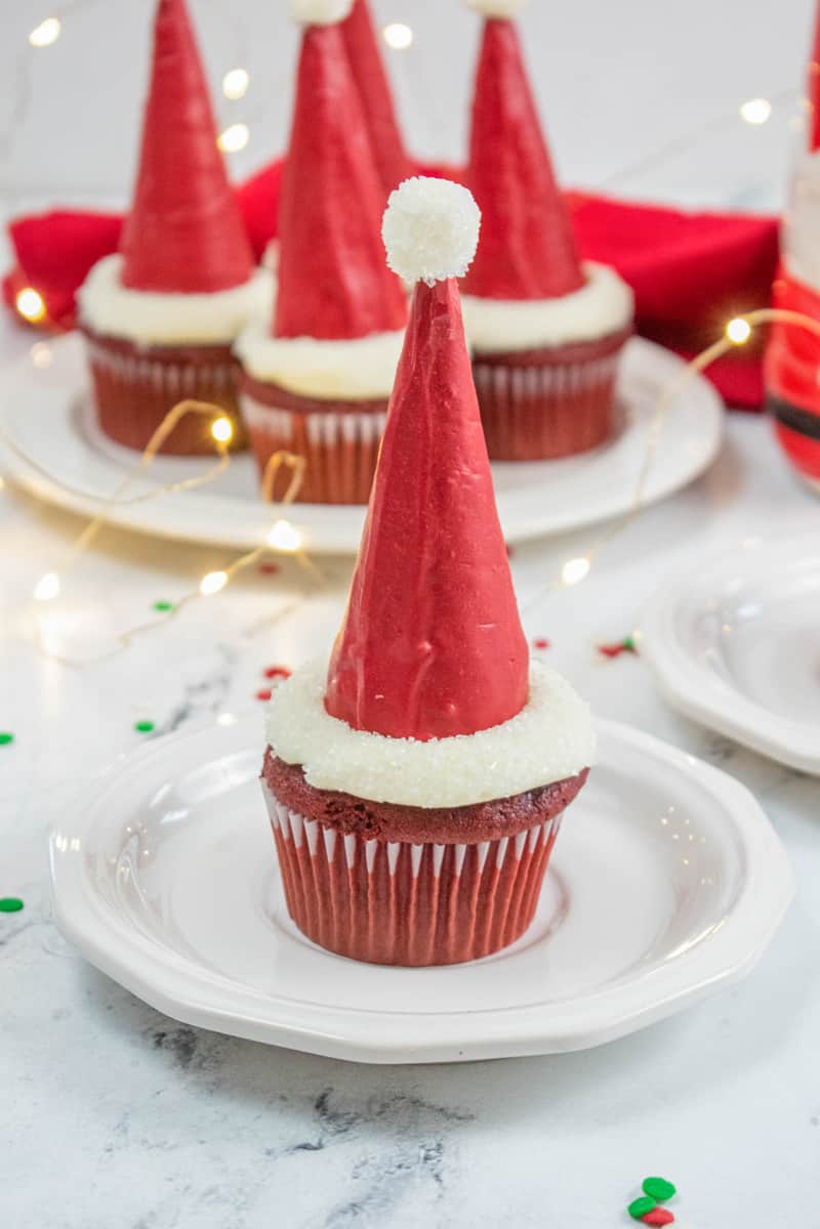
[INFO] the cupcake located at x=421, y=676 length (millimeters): 160
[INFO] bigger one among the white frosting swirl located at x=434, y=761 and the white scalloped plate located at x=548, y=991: white scalloped plate
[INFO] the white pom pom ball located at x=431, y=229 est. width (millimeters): 21
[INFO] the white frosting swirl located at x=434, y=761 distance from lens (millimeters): 520
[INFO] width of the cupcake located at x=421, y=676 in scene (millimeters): 57
